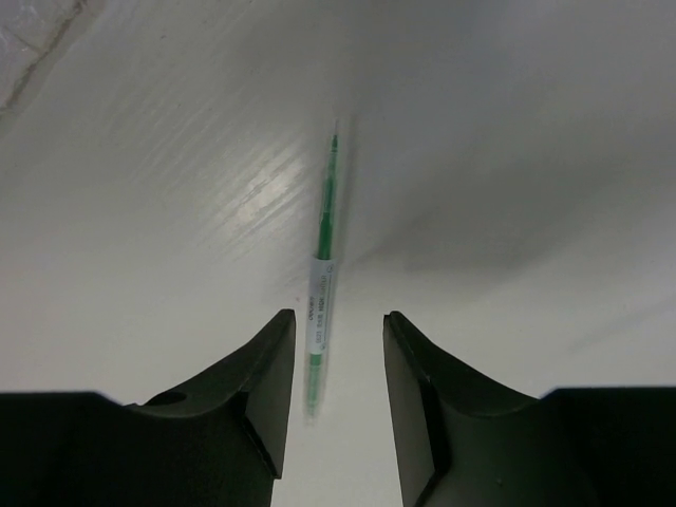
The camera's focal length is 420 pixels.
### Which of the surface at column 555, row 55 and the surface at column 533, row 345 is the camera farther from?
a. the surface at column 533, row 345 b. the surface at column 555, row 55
a.

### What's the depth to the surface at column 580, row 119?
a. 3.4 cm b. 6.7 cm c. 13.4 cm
c.

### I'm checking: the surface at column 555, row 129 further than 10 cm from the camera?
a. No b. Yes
b.

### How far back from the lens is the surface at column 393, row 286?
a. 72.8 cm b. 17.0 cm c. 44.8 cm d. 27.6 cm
b.

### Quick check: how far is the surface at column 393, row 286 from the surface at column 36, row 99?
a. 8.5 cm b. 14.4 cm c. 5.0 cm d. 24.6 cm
b.

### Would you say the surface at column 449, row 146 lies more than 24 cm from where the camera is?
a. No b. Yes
a.

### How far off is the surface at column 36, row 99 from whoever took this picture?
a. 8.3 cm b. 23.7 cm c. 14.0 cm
c.

